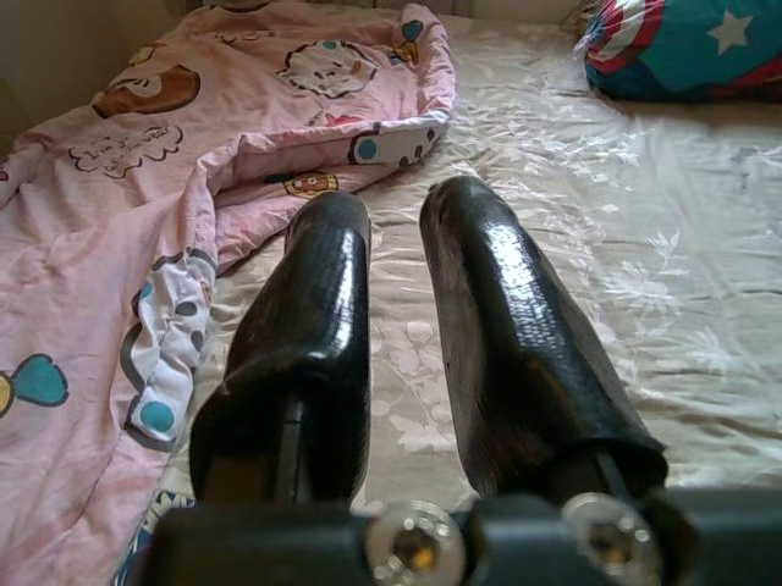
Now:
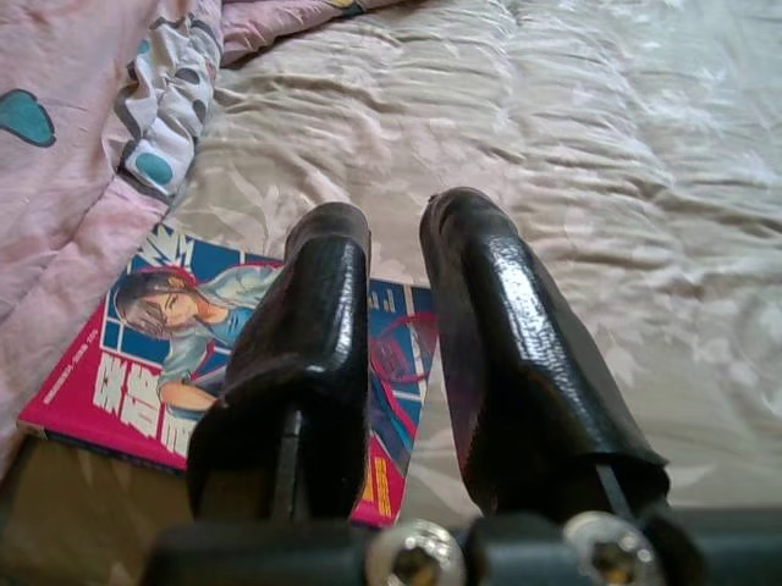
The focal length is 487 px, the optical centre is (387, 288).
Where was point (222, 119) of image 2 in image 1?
[218, 339]
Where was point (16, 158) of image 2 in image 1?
[33, 428]
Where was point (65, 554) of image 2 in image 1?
out of view
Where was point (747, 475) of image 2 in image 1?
out of view
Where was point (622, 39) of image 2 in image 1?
[579, 207]
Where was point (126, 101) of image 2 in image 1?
[131, 353]
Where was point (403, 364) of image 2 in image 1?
out of view
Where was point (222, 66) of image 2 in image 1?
[217, 274]
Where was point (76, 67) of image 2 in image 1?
[87, 317]
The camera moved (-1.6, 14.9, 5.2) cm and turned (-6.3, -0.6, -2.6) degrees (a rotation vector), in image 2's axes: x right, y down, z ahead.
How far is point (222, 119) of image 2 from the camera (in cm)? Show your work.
Match in image 1: (218, 339)
Lens distortion: small
Without the rotation = (218, 339) rotated by (6.3, 0.6, 2.6) degrees = (224, 278)
Shift in y = 278 - 119 = 159 px
Pixels from centre = 278 - 288 = -10 px
Depth = (focal length * move down - pixels from centre * move ahead) / shift = (487 * 14.9 - (-10) * 5.2) / 159 = (7256.3 - (-52)) / 159 = 7308.3 / 159 = 46.0 cm
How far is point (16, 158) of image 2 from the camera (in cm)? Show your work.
Match in image 1: (33, 428)
Lens distortion: small
Without the rotation = (33, 428) rotated by (6.3, 0.6, 2.6) degrees = (44, 355)
Shift in y = 355 - 158 = 197 px
Pixels from centre = 355 - 288 = 67 px
Depth = (focal length * move down - pixels from centre * move ahead) / shift = (487 * 14.9 - 67 * 5.2) / 197 = (7256.3 - 348.4) / 197 = 6907.9 / 197 = 35.1 cm
